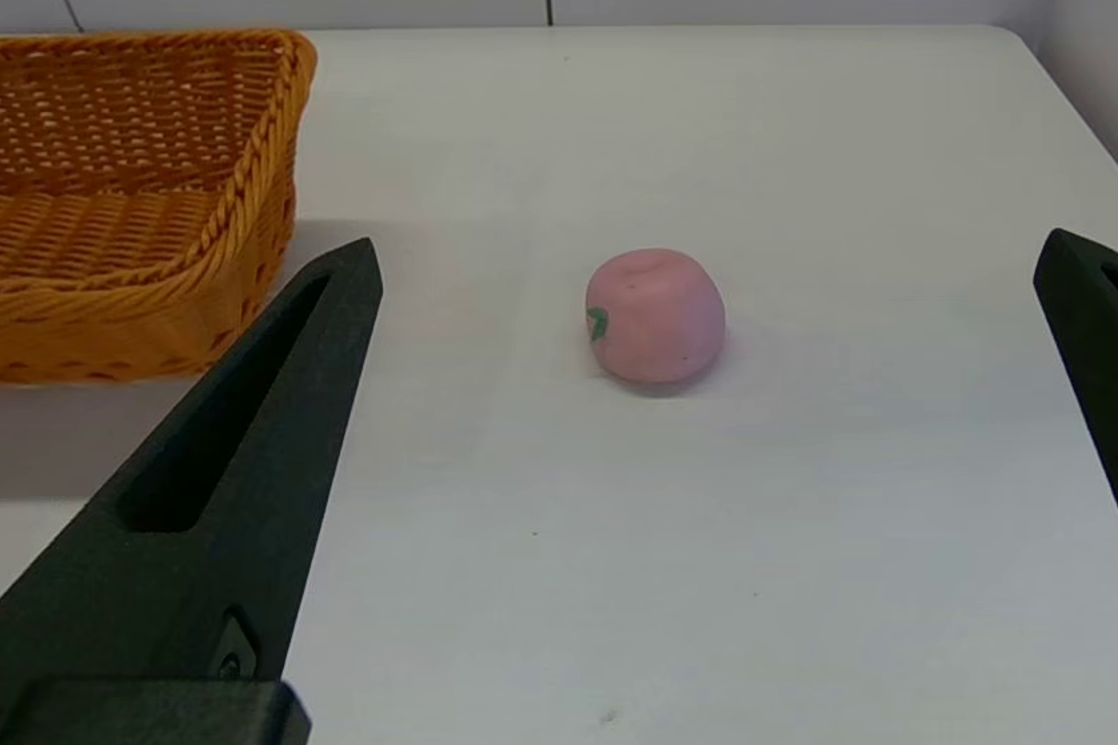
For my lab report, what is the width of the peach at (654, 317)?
6.2 cm
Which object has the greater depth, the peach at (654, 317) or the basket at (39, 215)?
The basket
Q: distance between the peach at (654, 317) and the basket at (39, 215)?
36.8 cm
